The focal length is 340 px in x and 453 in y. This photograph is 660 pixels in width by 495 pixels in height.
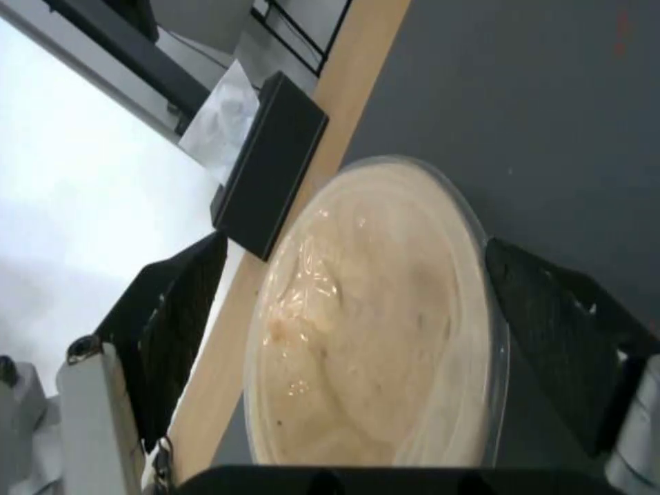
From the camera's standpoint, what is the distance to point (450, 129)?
0.862 feet

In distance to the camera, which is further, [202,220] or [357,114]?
[202,220]

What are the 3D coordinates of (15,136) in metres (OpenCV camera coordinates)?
(-0.486, -0.129, 0.513)

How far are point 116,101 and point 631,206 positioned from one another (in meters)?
0.66

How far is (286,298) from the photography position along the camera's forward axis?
0.25m

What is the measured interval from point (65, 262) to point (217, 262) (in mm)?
608

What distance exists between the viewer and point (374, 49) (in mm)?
464

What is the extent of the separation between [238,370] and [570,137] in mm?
415

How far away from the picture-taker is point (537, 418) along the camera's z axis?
14.5 centimetres

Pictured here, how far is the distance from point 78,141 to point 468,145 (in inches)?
23.47

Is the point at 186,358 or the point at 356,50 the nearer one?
the point at 186,358

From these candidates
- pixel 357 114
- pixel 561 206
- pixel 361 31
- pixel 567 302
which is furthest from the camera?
pixel 361 31

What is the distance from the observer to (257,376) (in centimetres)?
22.1

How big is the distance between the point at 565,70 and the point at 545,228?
0.08 m

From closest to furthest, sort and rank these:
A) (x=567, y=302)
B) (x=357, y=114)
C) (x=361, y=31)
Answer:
(x=567, y=302) → (x=357, y=114) → (x=361, y=31)

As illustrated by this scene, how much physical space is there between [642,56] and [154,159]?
24.54 inches

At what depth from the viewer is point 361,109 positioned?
0.42 meters

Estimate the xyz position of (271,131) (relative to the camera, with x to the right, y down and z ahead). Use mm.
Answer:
(-84, -126, 483)

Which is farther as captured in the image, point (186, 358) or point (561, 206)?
point (561, 206)

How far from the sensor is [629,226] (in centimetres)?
14.3

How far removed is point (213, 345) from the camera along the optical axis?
609mm

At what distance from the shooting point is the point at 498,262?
0.12 m

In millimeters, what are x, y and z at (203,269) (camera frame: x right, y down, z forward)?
(-40, 5, 106)
